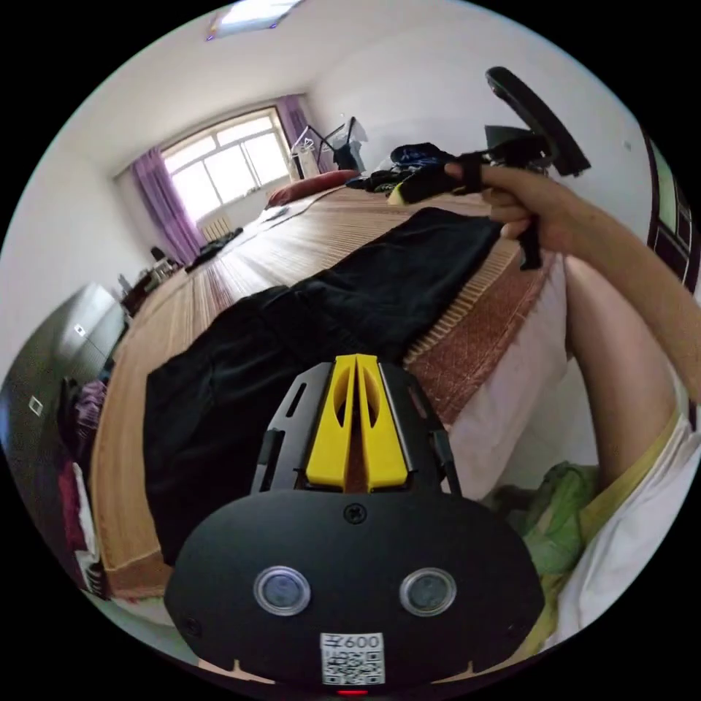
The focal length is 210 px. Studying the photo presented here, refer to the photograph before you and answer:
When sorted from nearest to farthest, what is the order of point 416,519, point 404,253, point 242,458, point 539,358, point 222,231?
1. point 416,519
2. point 242,458
3. point 539,358
4. point 404,253
5. point 222,231

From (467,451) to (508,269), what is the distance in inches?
13.80

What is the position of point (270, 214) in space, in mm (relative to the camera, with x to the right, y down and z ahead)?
(-774, -1318, 1520)

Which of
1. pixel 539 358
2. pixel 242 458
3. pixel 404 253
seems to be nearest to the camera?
pixel 242 458

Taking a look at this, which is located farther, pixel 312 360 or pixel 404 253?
pixel 404 253

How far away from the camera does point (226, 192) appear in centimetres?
339.6

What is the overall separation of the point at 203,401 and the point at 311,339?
0.180 metres

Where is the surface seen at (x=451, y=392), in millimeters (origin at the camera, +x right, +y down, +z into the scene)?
(111, 38, 221)

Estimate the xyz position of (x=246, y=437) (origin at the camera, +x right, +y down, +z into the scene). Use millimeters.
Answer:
(-121, 86, 201)

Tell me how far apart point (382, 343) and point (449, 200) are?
0.745 m

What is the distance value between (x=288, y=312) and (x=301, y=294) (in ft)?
0.164

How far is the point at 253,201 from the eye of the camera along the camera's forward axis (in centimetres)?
385.0

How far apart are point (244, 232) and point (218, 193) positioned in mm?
4072

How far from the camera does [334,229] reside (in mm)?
704

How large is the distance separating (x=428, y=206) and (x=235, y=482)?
89.4cm

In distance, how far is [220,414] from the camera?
0.218 metres

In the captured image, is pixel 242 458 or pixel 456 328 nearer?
pixel 242 458

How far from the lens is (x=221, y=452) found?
0.634ft

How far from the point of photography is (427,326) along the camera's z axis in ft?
0.933

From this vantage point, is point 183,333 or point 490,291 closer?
point 490,291

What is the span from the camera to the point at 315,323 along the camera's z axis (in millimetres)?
293

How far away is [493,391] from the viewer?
0.725 ft

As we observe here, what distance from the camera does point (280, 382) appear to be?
23.2 centimetres
